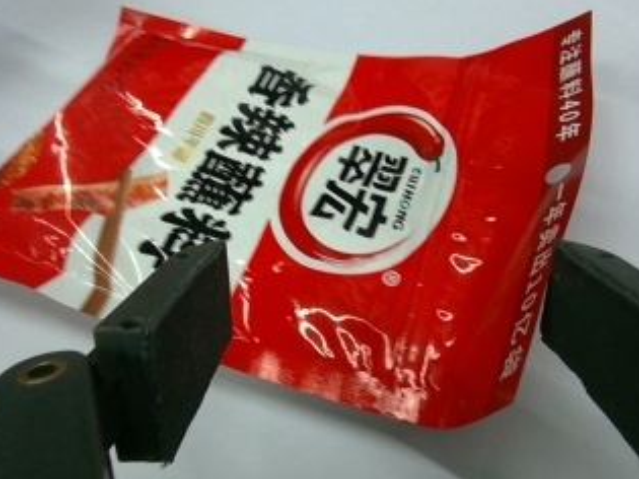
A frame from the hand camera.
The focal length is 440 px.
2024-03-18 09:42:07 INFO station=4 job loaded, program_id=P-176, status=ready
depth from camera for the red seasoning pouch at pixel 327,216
Roughly 15 centimeters.

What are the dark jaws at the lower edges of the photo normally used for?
Gripping and holding objects

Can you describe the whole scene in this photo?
A shiny red and white packet with Chinese writing and a round chili logo lies on a plain white surface. Dark gripper jaws reach in from the lower left and the right side of the picture.

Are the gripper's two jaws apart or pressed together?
The two jaws are apart.

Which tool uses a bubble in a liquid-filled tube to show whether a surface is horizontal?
A spirit level

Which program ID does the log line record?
The log line records program ID P-176.

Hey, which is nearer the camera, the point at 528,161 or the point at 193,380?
The point at 193,380.

